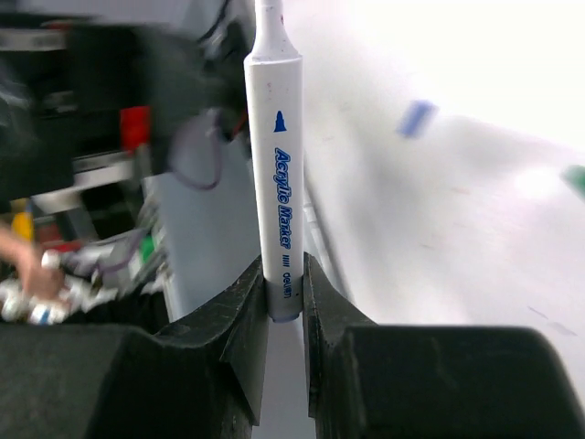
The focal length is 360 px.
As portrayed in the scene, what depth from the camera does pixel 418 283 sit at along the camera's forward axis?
31.8 cm

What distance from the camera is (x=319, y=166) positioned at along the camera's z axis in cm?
40.9

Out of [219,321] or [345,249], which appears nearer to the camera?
[219,321]

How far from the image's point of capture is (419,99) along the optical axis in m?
0.305

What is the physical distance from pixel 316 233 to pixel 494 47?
0.245m

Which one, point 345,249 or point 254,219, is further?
point 254,219

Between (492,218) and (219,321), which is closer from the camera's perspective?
(219,321)

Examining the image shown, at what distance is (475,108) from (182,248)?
2.080ft

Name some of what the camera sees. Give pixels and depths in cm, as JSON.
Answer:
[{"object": "white pen", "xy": [279, 155], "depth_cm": 8.8}]

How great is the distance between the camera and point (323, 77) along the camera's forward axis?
1.297ft

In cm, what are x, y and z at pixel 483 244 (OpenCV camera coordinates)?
(13.9, 2.0, 27.1)

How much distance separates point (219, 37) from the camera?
1.767ft

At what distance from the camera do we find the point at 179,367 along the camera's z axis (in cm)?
4.6

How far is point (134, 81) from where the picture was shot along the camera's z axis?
0.219 meters

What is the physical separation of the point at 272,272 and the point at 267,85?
0.057 metres

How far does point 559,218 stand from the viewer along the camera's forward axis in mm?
232

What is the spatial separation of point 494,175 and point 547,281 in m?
0.081

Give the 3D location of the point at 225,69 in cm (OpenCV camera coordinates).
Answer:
(-9.8, -19.6, 47.4)
